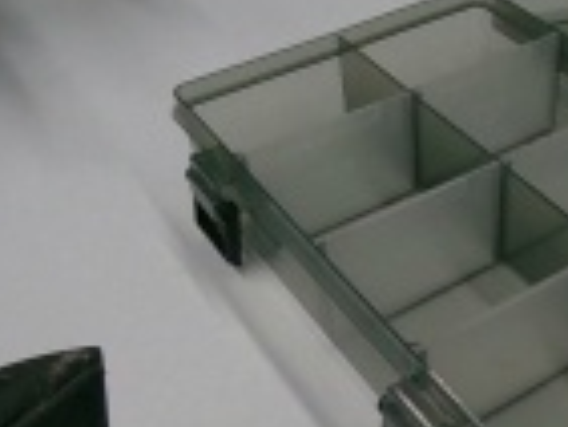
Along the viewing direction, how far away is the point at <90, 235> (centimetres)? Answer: Depth: 32.7 centimetres.
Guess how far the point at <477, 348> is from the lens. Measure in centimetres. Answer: Its depth is about 21.6 centimetres.
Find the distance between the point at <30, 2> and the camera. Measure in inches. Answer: It's roughly 18.8 inches from the lens.
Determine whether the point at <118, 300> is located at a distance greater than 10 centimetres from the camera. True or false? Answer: true
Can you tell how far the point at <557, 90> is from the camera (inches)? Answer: 12.7 inches or so.
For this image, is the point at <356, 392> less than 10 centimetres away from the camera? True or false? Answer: false
